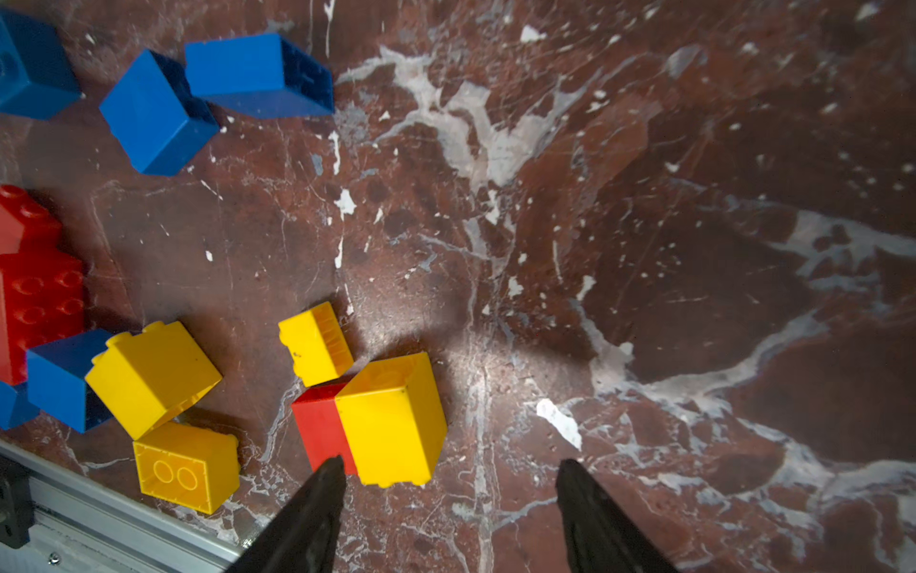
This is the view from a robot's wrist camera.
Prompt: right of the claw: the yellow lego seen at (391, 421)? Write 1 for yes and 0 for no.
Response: 0

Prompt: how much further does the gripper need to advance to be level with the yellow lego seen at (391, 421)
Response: 0.030 m

